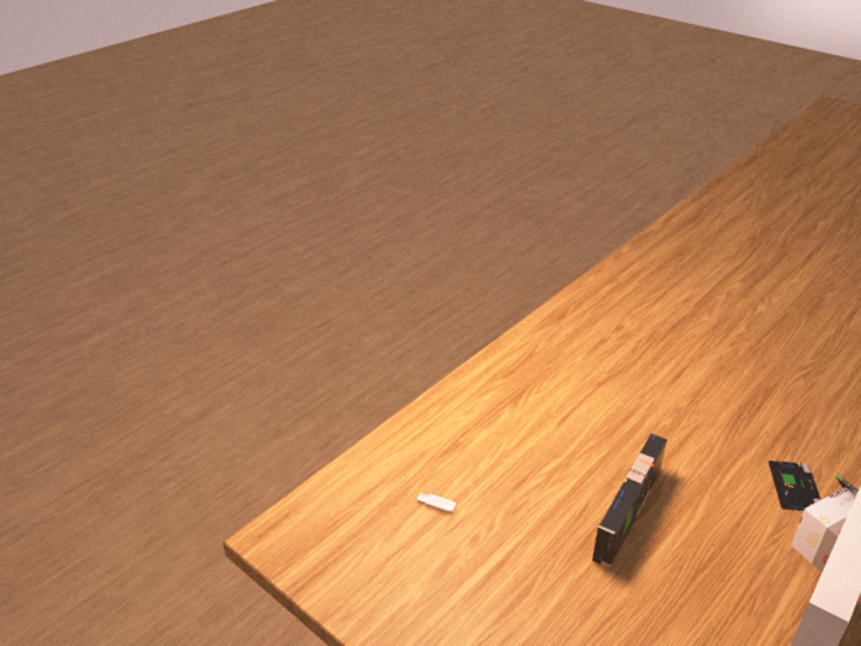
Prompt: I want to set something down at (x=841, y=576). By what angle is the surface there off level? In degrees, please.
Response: 0

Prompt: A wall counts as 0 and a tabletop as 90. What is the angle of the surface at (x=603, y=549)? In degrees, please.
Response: 0

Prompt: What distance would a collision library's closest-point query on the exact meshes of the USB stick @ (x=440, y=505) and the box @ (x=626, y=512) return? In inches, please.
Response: 7.1

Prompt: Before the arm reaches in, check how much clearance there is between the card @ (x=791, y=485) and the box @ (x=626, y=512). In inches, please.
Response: 5.8

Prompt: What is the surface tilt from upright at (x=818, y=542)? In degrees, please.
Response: 0

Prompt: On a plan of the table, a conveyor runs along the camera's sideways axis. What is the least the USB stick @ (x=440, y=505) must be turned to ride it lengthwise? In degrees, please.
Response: 23

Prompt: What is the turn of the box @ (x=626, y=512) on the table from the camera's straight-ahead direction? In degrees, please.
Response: 31

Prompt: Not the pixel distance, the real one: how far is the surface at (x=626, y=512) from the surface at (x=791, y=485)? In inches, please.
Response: 10.7

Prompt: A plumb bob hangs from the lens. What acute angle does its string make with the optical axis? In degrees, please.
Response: 54

